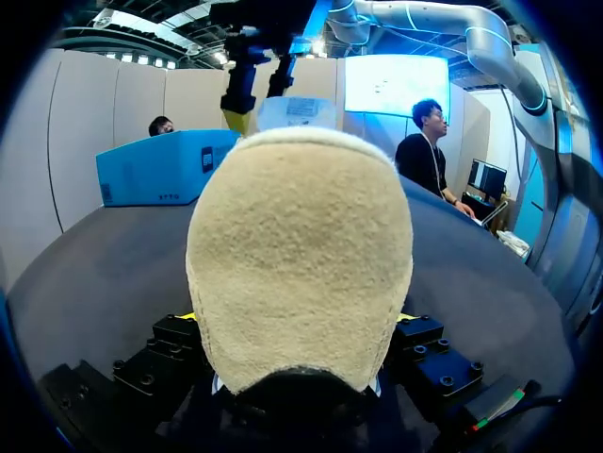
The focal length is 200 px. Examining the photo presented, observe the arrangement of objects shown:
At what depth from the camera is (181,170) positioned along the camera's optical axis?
0.303 metres

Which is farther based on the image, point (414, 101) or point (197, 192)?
point (414, 101)

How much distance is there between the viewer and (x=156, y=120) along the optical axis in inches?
42.48

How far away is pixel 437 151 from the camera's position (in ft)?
3.459

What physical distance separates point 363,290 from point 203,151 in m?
0.432

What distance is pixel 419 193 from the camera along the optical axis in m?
0.500

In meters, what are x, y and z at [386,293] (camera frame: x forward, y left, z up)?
(0.052, -0.025, -0.018)

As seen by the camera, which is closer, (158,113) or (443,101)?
(443,101)

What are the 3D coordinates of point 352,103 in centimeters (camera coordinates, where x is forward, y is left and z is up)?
(166.4, -53.8, 128.8)

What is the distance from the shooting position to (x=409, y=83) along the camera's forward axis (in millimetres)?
1193

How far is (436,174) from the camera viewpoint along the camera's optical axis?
103.7cm

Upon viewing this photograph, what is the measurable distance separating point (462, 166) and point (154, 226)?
2.783 metres

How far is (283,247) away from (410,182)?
2.448 feet

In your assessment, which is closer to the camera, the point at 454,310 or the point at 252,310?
the point at 252,310

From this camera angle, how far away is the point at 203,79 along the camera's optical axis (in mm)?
1809

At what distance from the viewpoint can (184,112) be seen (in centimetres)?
187.3

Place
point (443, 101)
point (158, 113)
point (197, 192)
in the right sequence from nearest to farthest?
point (197, 192)
point (443, 101)
point (158, 113)

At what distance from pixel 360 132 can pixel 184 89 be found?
87.88 inches

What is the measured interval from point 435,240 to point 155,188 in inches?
19.94

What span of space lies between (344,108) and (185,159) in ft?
6.455

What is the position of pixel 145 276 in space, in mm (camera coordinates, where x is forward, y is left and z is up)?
(155, 157, -47)

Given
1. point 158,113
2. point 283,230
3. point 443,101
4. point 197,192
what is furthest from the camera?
point 158,113

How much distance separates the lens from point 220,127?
2349 mm
